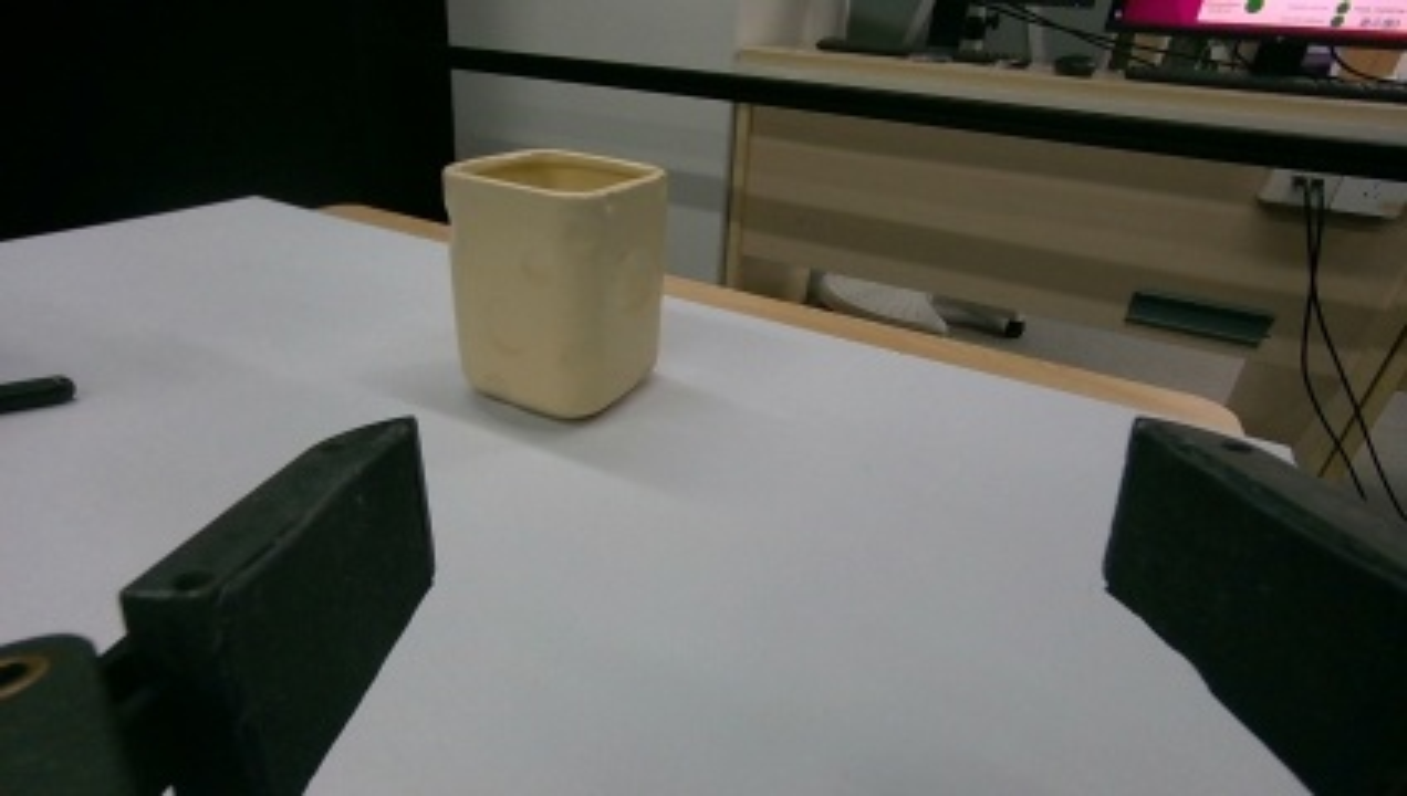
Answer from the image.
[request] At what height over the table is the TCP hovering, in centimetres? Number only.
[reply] 11.4
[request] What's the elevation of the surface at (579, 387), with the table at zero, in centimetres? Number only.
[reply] 2.2
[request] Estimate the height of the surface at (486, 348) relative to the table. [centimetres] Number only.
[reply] 3.2
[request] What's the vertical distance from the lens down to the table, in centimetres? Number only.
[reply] 17.1
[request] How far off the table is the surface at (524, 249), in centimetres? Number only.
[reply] 8.4
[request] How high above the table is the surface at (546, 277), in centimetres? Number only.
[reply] 7.4
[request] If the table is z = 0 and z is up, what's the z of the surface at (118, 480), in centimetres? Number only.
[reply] 0.0
